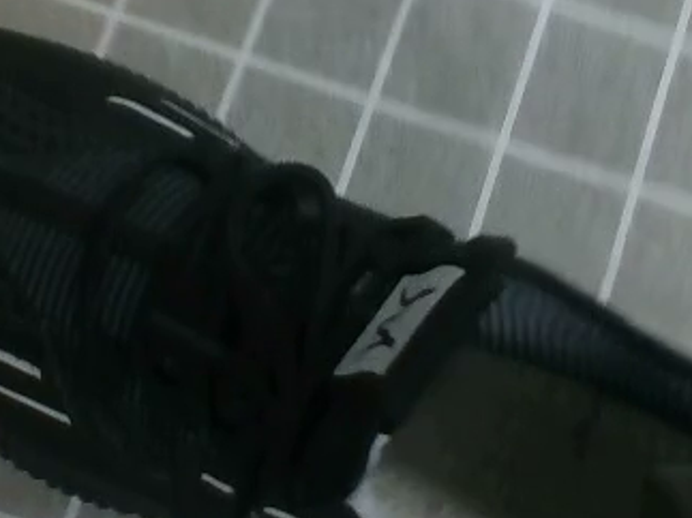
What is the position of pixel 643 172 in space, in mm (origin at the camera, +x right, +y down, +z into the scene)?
(82, -24, 365)

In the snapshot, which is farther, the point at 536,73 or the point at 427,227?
the point at 536,73

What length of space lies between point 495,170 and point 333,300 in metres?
0.126

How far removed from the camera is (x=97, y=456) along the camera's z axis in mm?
287

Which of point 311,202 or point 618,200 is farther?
point 618,200

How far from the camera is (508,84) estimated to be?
368mm

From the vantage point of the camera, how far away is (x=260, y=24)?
0.366 meters

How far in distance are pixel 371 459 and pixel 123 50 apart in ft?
0.587

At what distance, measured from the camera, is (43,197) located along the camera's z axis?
0.912 feet

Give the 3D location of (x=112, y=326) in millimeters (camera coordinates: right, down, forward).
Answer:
(-48, 14, 265)

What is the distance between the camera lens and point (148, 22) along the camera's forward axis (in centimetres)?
36.4

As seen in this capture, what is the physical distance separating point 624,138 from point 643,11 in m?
0.039

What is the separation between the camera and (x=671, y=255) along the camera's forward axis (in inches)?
14.13

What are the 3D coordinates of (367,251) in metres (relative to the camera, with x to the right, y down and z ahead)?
(0.004, -0.001, 0.252)

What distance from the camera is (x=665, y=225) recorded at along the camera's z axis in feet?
1.185

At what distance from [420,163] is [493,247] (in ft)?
0.437

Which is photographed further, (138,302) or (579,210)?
(579,210)

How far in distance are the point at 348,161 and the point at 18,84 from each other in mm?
97

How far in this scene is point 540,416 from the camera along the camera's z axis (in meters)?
0.309

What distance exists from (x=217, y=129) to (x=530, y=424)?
0.102 m

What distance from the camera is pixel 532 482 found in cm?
31.2
